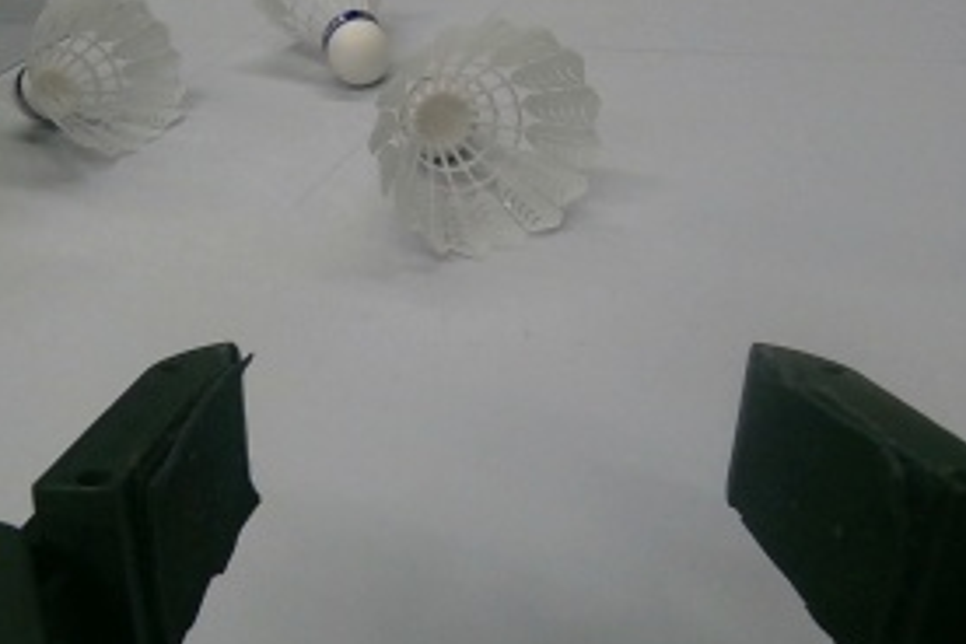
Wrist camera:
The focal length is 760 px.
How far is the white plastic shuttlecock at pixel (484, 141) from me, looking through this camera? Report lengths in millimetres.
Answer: The white plastic shuttlecock at pixel (484, 141) sits about 221 mm away.
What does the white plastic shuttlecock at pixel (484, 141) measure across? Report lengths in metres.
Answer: Maybe 0.064 m.
